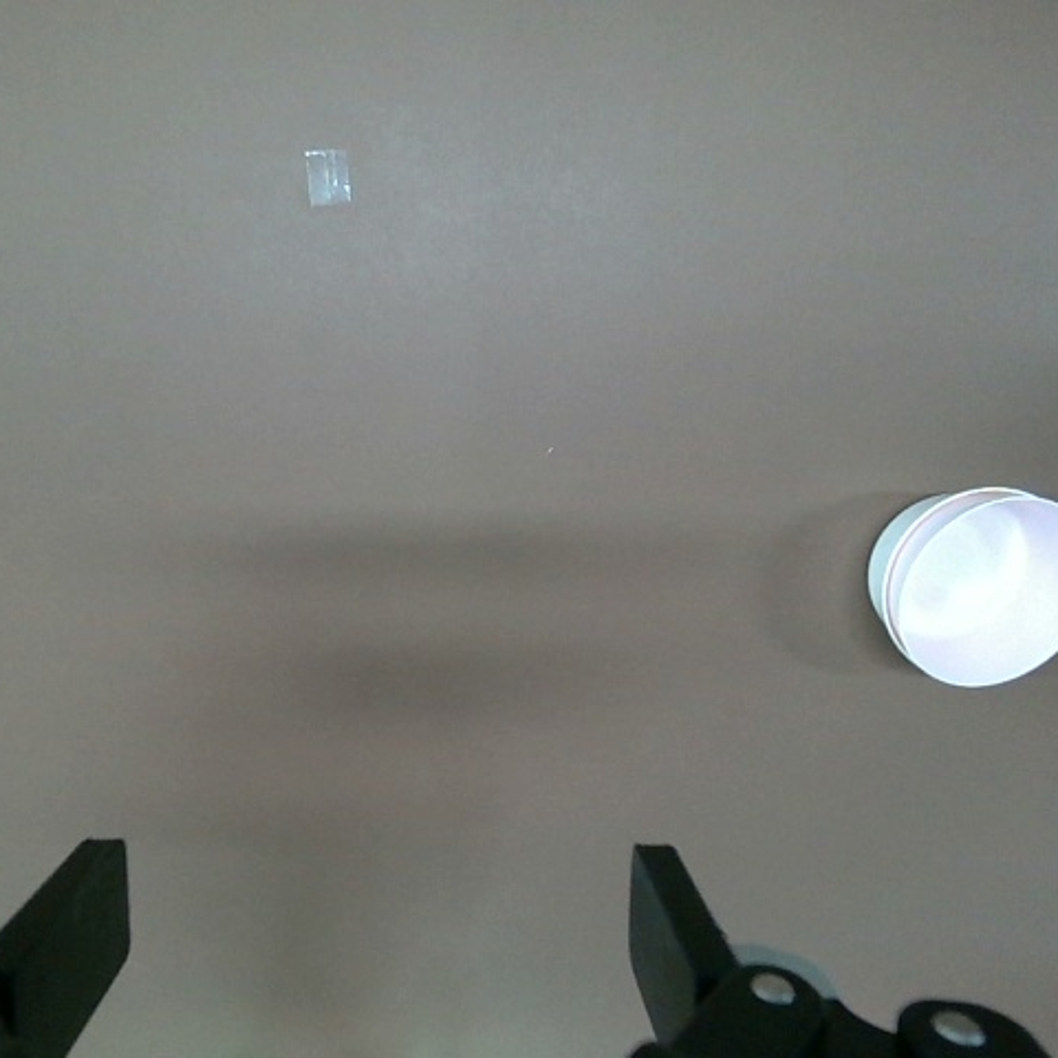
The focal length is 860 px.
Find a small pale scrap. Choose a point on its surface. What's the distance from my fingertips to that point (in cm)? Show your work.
Where the fingertips would meet: pixel (383, 861), depth ≈ 16.4 cm
Small pale scrap: pixel (329, 177), depth ≈ 50.0 cm
Forward = object depth - fingertip depth = 50.0 - 16.4 = 33.6 cm
Right of the fingertips ≈ -5.3 cm
Down from the fingertips ≈ -27.4 cm
Total distance = sqrt(forward^2 + right^2 + down^2) = sqrt(33.6^2 + (-5.3)^2 + (-27.4)^2) = 43.7 cm
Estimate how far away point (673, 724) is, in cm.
57.4
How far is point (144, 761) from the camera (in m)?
0.588
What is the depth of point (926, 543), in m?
0.484
